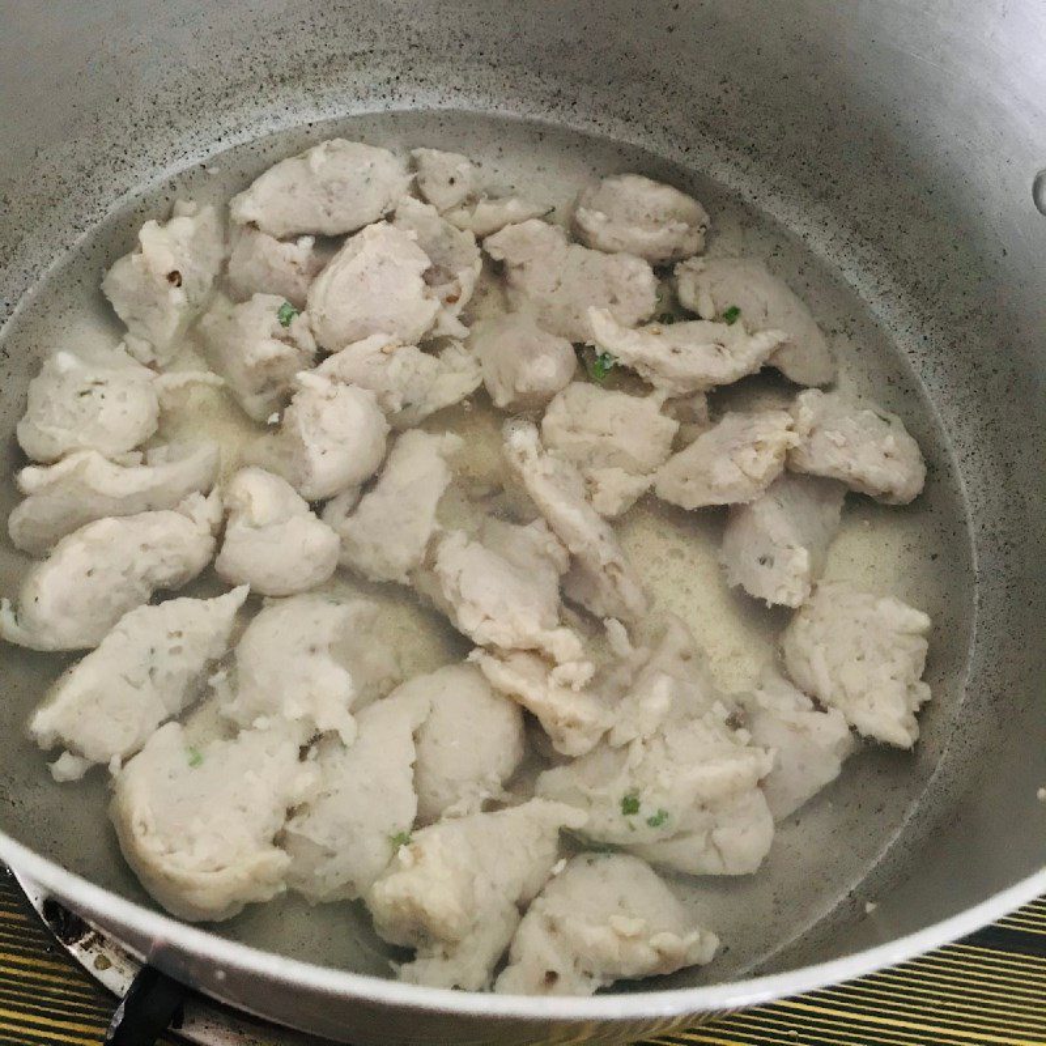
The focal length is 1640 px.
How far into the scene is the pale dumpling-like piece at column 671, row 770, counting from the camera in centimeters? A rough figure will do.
40 cm

